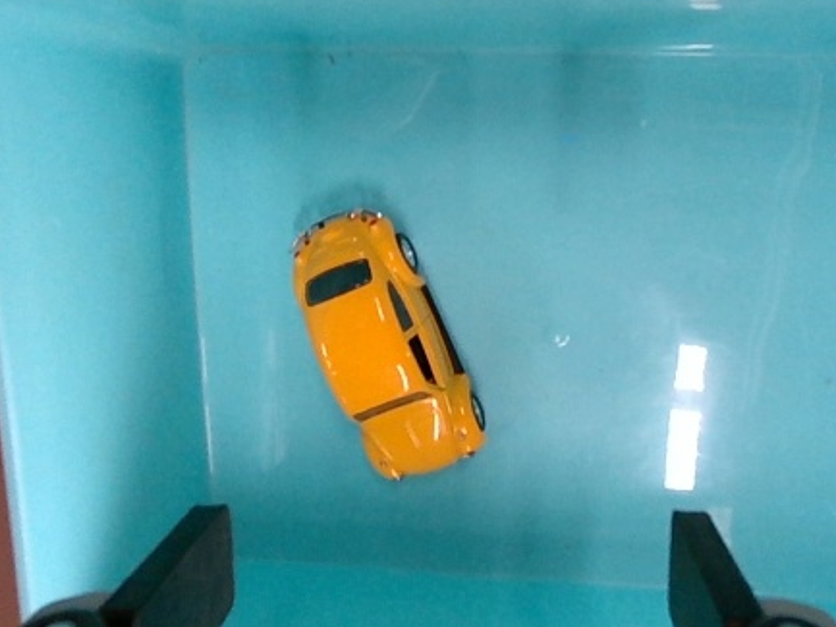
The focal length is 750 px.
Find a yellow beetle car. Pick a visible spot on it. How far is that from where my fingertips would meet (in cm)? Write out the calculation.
Where the fingertips would meet: at (457, 527), depth: about 16.4 cm
Yellow beetle car: at (392, 352), depth: about 26.7 cm
Forward = object depth - fingertip depth = 26.7 - 16.4 = 10.3 cm
Right of the fingertips: about -3.0 cm
Down from the fingertips: about -2.5 cm
Total distance = sqrt(forward^2 + right^2 + down^2) = sqrt(10.3^2 + (-3.0)^2 + (-2.5)^2) = 11.0 cm
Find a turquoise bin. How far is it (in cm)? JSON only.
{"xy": [66, 0], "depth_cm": 20.1}
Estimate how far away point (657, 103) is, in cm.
27.7
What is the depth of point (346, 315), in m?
0.265
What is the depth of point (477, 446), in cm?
29.0
